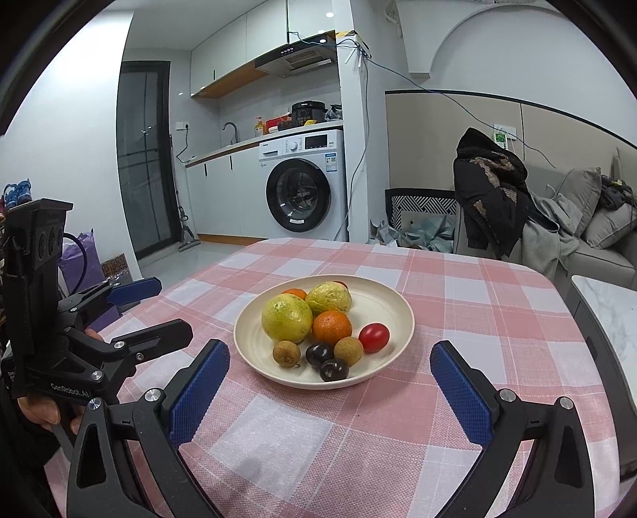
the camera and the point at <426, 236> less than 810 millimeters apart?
Nope
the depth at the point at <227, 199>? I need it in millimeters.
2035 millimeters
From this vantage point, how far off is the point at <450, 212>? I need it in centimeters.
165.0 centimeters
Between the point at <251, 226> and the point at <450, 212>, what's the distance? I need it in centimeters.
162.8 centimeters
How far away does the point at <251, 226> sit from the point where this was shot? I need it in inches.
78.8 inches
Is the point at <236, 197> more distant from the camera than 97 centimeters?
Yep
